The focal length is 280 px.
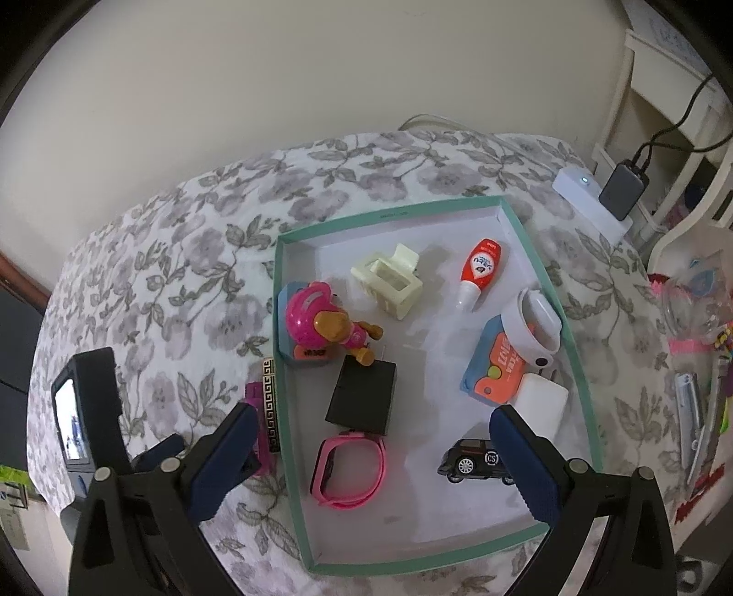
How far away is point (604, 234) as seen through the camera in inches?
9.63

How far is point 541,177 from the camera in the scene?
29.0 cm

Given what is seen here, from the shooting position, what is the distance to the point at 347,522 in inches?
6.90

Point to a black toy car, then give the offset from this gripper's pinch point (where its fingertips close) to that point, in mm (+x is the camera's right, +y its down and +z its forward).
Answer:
[472,461], offset (63, 52, 27)

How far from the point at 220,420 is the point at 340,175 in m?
0.309

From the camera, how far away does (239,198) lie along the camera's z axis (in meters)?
0.335

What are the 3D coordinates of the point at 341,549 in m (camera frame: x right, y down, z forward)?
(-0.023, 0.176, 0.166)

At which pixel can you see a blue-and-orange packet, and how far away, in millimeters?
[495,367], 189 millimeters

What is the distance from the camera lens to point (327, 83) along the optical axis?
11.85 inches

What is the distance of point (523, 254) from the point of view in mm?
233

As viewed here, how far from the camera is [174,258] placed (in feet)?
1.021

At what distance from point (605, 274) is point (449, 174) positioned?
0.219 metres

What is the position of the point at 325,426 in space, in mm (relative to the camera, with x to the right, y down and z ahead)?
(-36, 81, 207)

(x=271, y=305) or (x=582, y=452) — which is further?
(x=271, y=305)

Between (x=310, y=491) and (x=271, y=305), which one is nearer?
(x=310, y=491)

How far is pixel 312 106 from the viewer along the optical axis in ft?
1.099

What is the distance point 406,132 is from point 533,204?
215mm

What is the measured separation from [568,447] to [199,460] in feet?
0.807

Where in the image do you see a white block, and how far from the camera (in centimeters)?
[541,404], 16.8 centimeters

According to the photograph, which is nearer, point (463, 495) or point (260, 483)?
point (463, 495)

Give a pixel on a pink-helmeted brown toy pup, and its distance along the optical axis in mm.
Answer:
[321,321], 159 mm

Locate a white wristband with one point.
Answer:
(534, 328)

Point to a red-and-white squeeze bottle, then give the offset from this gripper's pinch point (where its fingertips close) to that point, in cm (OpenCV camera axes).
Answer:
(479, 271), offset (8.9, -7.9, 9.1)
